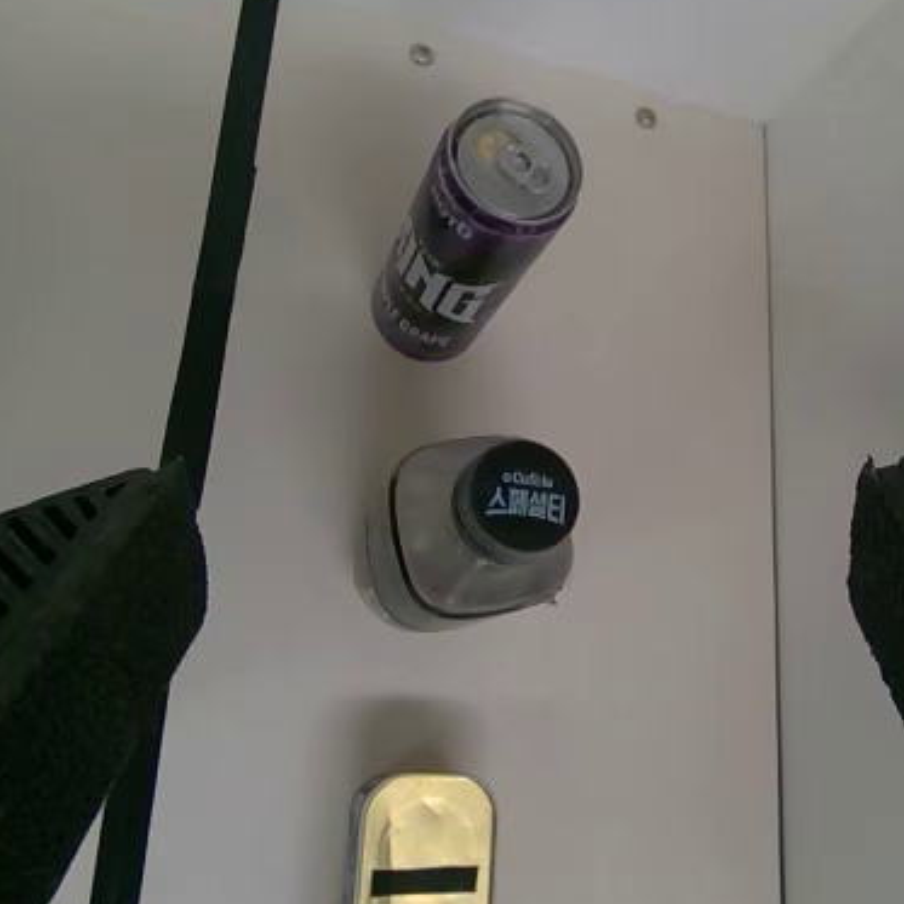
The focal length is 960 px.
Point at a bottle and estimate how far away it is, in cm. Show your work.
Pixel: (430, 553)
Edge pixels: (470, 439), (470, 621)
Size in the image = 621 − 439 = 182 px
True size ≈ 6.6 cm
Depth = focal length × true size ÷ size in the image = 960 × 6.6 ÷ 182 = 34.8 cm
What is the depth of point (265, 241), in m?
0.47
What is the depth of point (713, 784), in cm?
48.6
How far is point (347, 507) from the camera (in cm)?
45.3
